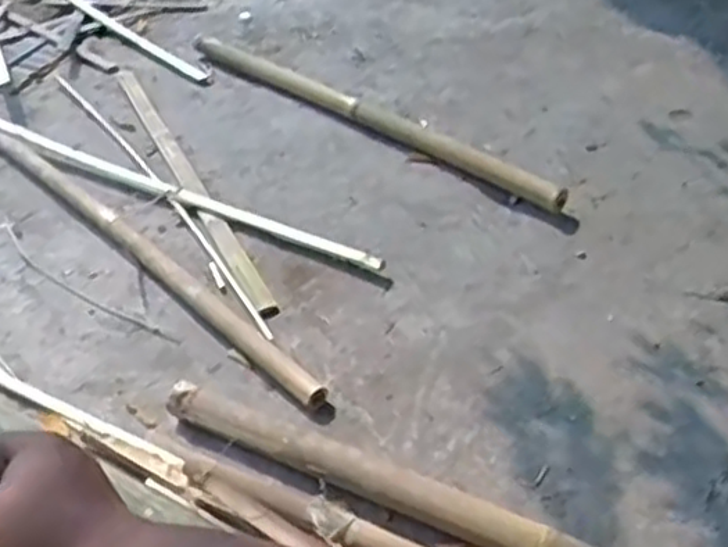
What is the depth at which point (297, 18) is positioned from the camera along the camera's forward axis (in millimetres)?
2132

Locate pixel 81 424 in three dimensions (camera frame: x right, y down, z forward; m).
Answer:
(-0.367, 0.195, 1.132)

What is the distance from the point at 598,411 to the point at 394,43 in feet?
3.720

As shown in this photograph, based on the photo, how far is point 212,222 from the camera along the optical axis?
1.441 m

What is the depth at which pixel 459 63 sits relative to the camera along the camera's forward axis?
1.864 meters

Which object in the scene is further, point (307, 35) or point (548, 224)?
point (307, 35)

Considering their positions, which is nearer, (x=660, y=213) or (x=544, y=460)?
(x=544, y=460)

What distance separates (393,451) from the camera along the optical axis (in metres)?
1.089

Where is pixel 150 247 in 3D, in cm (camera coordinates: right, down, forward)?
(-33.5, -4.0, 136.3)

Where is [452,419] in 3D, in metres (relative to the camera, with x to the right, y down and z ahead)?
(0.117, 0.193, 1.127)

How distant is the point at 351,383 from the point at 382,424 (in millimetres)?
88

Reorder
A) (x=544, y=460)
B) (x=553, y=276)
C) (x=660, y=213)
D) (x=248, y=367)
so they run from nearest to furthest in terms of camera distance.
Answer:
(x=544, y=460)
(x=248, y=367)
(x=553, y=276)
(x=660, y=213)

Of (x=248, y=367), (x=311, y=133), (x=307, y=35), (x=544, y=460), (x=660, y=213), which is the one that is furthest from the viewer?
(x=307, y=35)

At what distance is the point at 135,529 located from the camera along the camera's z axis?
1.376ft

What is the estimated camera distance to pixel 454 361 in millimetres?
1210

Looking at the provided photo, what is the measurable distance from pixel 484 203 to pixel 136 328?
2.008 feet

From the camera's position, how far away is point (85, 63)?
6.409ft

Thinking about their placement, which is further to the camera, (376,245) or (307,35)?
(307,35)

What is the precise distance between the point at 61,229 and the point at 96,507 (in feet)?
3.604

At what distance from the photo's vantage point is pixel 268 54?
1.959 meters

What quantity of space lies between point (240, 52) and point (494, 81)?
58.3 cm

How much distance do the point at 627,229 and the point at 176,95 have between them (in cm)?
96.4

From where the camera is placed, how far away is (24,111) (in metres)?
1.808
